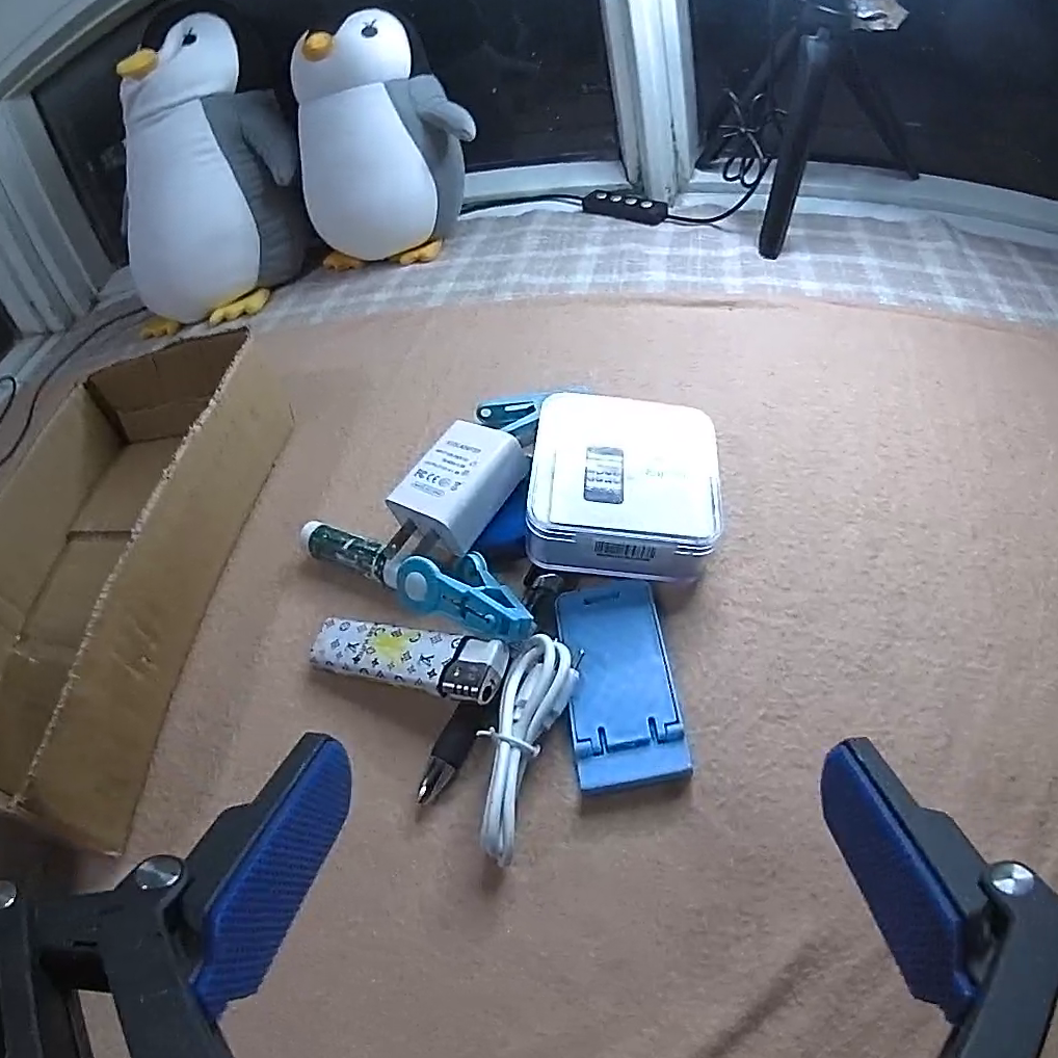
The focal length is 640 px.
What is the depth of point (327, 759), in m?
0.10
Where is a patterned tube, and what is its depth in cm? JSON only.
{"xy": [384, 650], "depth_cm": 22.2}
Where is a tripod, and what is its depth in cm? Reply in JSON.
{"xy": [810, 114], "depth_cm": 31.4}
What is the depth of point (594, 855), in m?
0.19
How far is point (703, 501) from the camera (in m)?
0.23
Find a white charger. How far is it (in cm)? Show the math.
Position in the image: (456, 478)
Endpoints: (420, 533), (500, 430)
Span in pixels = sqrt((500 - 420)**2 + (533 - 430)**2) = 130 px
True span ~ 5.1 cm
Distance from the camera = focal length * true span / span in pixels = 640 * 5.1 / 130 = 25.1 cm
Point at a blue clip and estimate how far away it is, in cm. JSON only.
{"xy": [467, 598], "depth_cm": 21.6}
